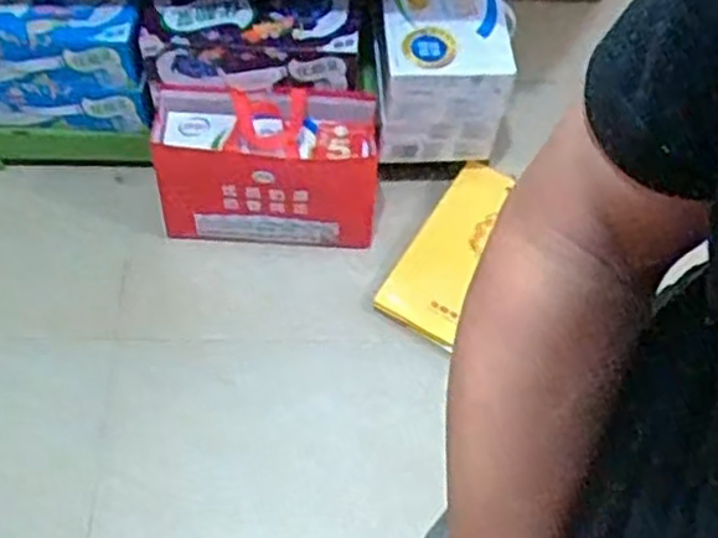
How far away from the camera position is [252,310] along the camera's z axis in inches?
60.71

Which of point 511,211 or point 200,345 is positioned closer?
point 511,211

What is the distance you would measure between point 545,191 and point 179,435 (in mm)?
1181

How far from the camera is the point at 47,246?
1775 millimetres

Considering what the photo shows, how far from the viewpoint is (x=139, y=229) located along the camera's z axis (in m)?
1.718

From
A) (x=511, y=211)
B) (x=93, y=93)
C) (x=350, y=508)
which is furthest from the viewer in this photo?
(x=93, y=93)

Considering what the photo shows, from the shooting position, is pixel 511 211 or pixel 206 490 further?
pixel 206 490

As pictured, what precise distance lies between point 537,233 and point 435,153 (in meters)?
1.185

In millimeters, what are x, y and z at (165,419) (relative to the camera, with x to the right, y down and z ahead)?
(-327, 255, 1432)

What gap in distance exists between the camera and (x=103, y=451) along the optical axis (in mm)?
1403

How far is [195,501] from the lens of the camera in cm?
138.4

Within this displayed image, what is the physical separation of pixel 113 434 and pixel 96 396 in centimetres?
7.3

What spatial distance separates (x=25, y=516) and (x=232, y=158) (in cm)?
66.6

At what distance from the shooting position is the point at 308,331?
152.9 cm

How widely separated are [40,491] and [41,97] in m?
0.697

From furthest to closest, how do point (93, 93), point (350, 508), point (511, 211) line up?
point (93, 93) → point (350, 508) → point (511, 211)

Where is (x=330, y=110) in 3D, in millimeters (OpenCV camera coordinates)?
(-48, -267, 1440)

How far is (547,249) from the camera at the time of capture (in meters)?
0.355

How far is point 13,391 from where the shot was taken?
1459mm

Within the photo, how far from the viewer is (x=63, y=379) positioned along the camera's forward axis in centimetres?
146.4

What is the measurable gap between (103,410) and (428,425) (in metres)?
0.548

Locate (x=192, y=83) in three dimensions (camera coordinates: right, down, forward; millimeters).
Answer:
(-282, -314, 1438)

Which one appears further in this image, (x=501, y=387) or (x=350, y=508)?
(x=350, y=508)
